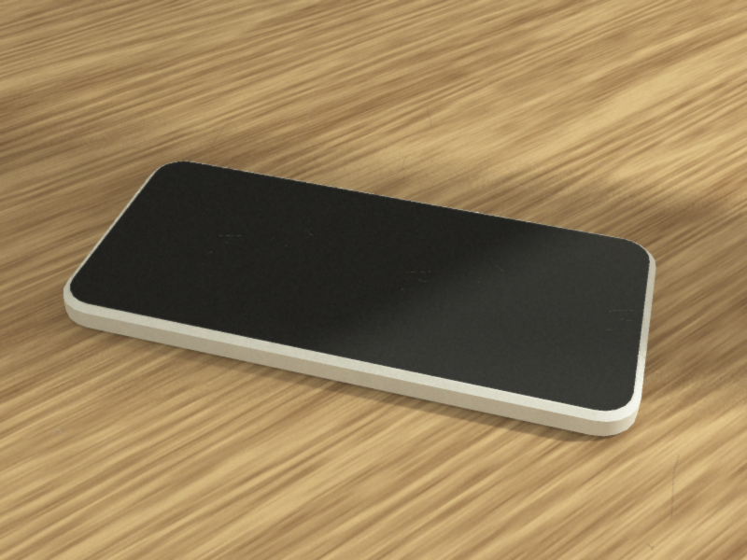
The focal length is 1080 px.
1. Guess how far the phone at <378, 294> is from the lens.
That's 28.5 centimeters.
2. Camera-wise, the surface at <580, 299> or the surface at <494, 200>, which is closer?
The surface at <580, 299> is closer.
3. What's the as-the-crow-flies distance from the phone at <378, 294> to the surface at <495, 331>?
About 3.3 centimeters apart.
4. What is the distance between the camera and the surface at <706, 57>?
Its depth is about 41.0 centimeters.
